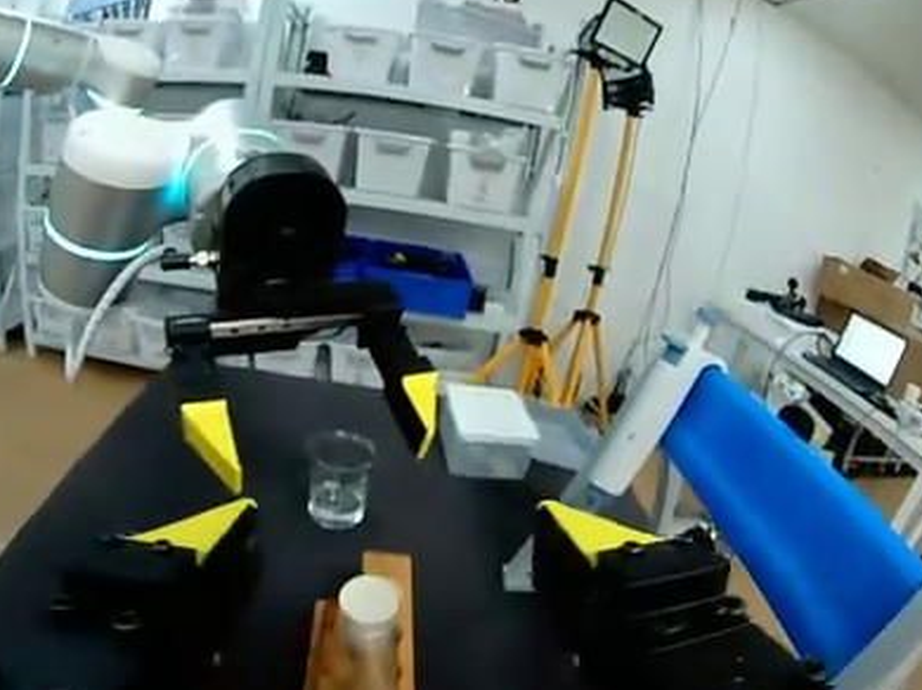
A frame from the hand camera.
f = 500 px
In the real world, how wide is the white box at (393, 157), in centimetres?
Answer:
24.6 cm
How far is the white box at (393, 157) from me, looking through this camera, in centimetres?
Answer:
176.6 cm
